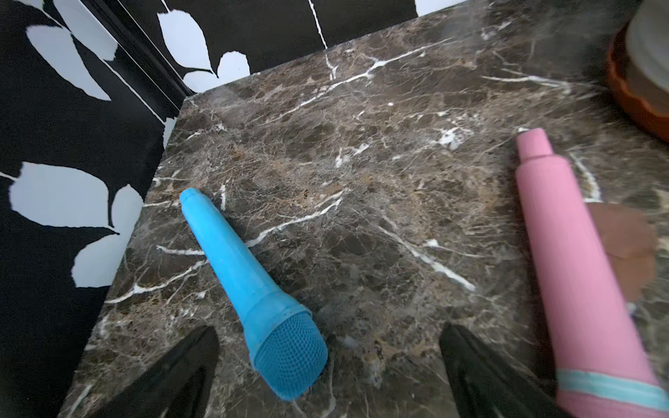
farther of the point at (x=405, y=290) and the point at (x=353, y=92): the point at (x=353, y=92)
